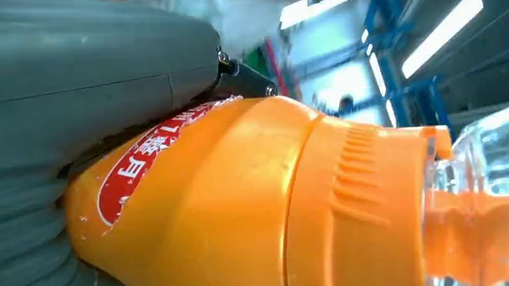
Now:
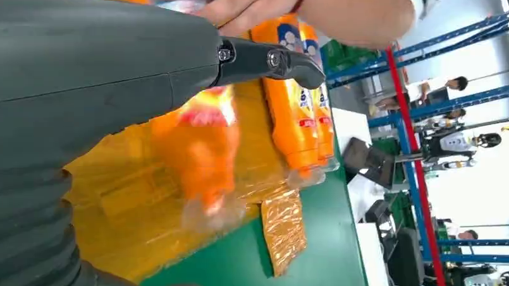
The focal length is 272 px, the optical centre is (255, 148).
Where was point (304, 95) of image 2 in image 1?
hidden
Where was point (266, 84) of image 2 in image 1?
hidden
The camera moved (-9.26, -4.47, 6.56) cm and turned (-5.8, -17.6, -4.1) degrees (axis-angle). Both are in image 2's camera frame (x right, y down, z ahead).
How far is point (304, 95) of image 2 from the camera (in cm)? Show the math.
Same point in image 1: hidden, so can't triangulate
Depth by eye ≈ 41.4 cm
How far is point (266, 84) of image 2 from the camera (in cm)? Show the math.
Same point in image 1: hidden, so can't triangulate
Depth by eye ≈ 42.4 cm
